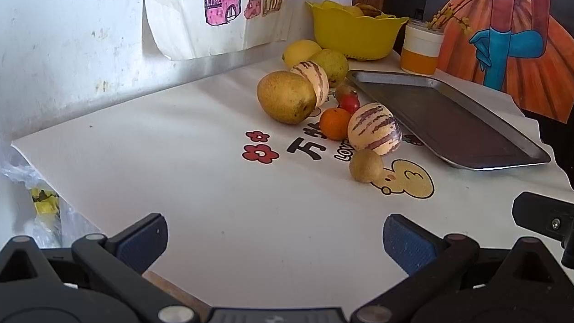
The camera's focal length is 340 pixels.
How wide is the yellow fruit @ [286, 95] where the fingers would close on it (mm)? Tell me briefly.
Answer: The yellow fruit @ [286, 95] measures 58 mm across.
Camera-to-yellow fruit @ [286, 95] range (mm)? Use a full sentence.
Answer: In this image, the depth of the yellow fruit @ [286, 95] is roughly 320 mm.
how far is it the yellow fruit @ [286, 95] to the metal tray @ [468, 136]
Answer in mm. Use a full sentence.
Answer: Measured in 3D, the distance from the yellow fruit @ [286, 95] to the metal tray @ [468, 136] is 251 mm.
